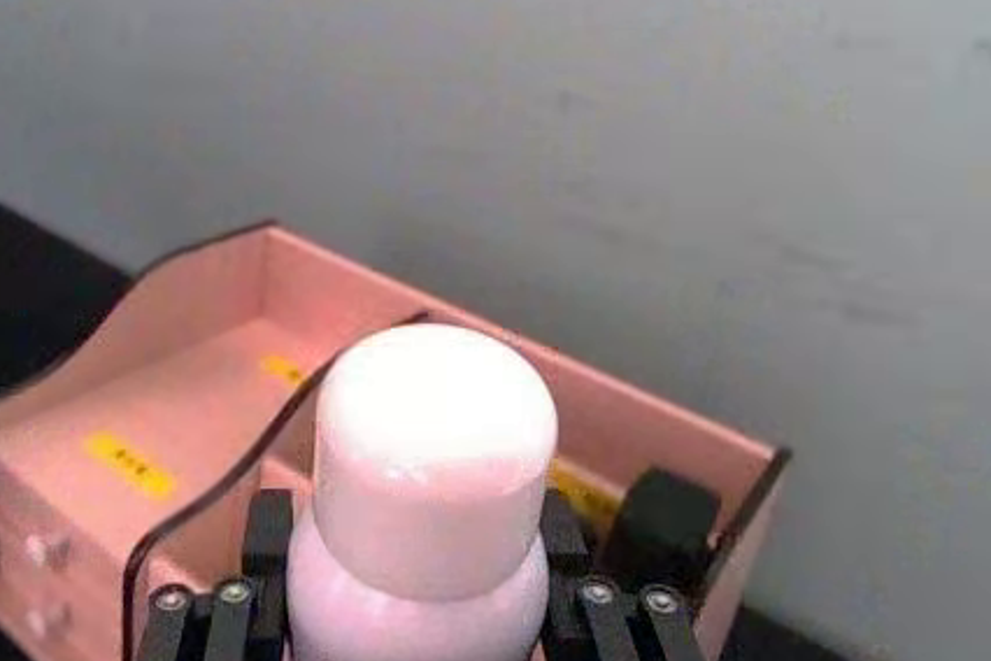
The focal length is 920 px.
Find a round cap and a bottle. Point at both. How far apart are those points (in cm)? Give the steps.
Round cap: pixel (436, 422), depth: about 11.7 cm
Bottle: pixel (415, 548), depth: about 11.9 cm
Difference in the image plane: about 1.7 cm
Depth difference = 11.9 - 11.7 = 0.2 cm
Total distance = sqrt(difference in the image plane^2 + depth difference^2) = sqrt(1.7^2 + 0.2^2) = 1.7 cm
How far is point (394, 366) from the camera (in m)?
0.127
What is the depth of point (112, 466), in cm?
37.9
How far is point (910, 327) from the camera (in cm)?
39.6
